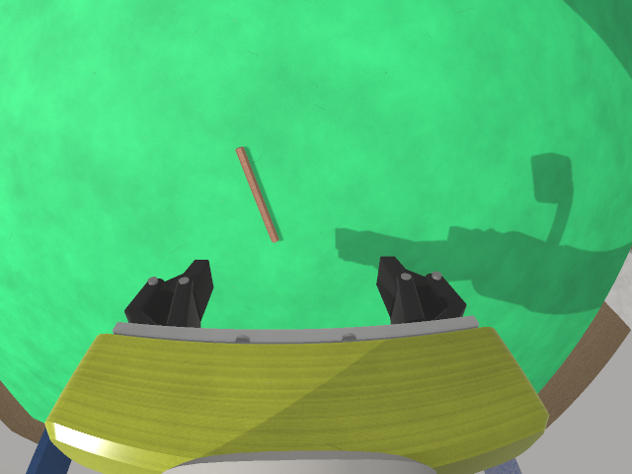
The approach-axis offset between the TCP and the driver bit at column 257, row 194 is 8.2 cm.
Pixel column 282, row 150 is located 9.8 cm from the end effector's fingertips.
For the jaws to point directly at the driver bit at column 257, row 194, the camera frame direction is up.
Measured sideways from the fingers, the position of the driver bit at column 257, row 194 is 2.6 cm to the left.
